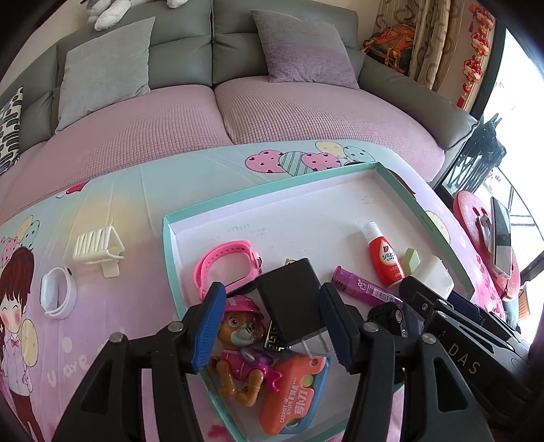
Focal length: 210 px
Prompt: Compute the depth of the orange-and-blue carrot-shaped knife case seen at <294, 398> in camera coordinates. (in centimetres) Format: JSON
Response: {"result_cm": 10.7}

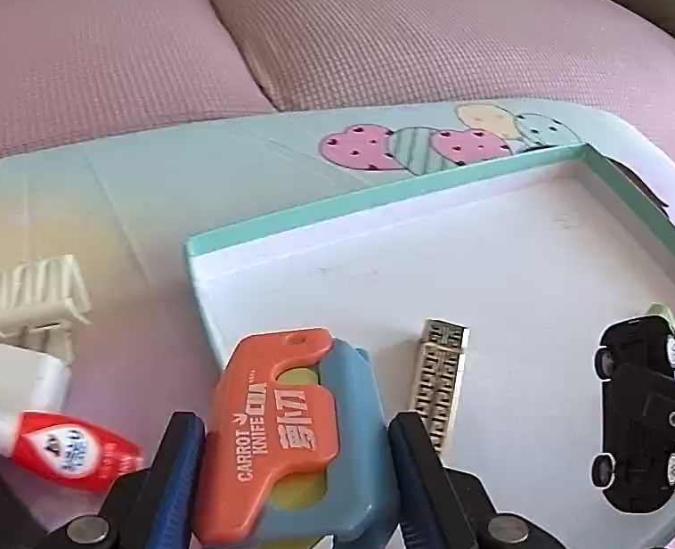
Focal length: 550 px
Prompt: Compute the depth of point <182, 230> in camera coordinates. (in centimetres) Format: JSON
Response: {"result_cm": 30.3}

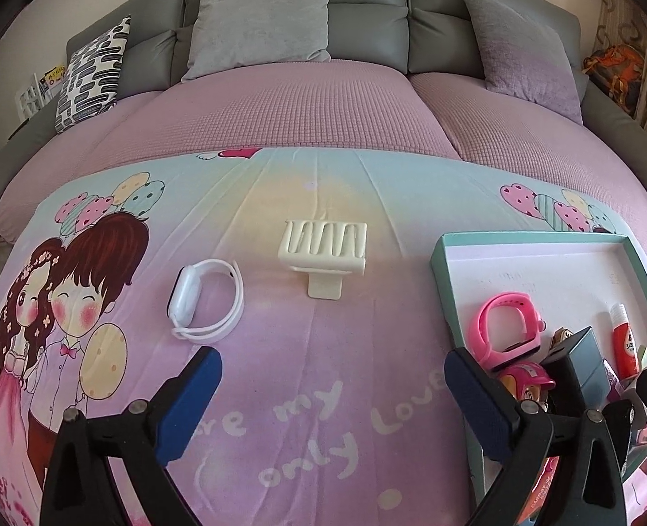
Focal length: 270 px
Prompt: Compute the depth of the cream comb-like clip seen at <323, 247> in camera coordinates. (in centimetres) Format: JSON
Response: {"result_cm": 15.4}

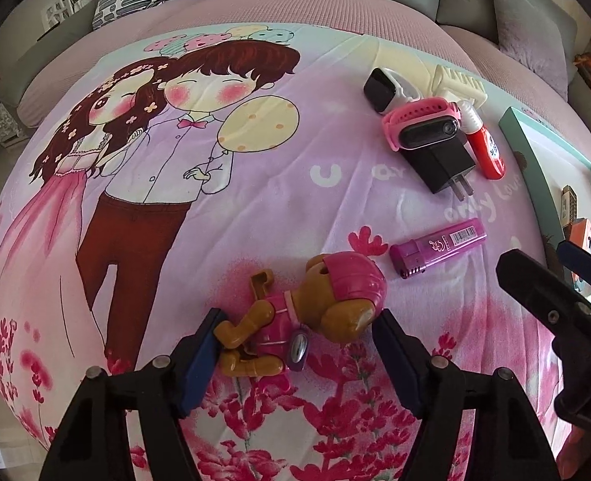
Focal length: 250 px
Prompt: Compute the depth of the toy dog seen at <299, 314> in camera coordinates. (in centimetres) Format: JSON
Response: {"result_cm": 9.4}

